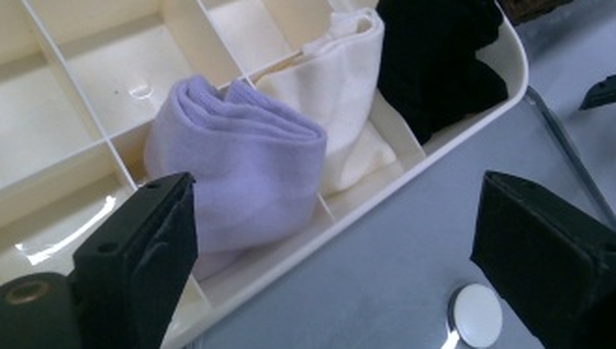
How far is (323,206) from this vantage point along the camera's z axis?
0.157 meters

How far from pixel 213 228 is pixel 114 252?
8.0 cm

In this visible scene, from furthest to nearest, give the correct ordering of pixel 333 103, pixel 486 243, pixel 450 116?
1. pixel 450 116
2. pixel 333 103
3. pixel 486 243

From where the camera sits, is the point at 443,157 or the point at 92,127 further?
the point at 443,157

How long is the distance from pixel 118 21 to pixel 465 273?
233 millimetres

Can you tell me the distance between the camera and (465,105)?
19.1 centimetres

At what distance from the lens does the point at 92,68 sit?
0.601 ft

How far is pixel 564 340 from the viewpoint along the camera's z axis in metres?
0.071

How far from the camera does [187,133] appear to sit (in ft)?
0.420

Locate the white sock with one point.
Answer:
(335, 103)

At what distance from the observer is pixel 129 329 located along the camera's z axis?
65 mm

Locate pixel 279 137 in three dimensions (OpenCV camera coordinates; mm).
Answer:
(-10, -13, 145)

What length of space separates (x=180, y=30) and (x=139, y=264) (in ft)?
0.494

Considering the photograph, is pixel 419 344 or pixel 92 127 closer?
pixel 92 127

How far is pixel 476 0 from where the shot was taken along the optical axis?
166 millimetres

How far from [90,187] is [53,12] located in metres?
0.073

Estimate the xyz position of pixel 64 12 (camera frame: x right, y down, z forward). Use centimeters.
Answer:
(-10.0, -6.7, 16.2)

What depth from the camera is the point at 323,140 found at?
14.2 centimetres
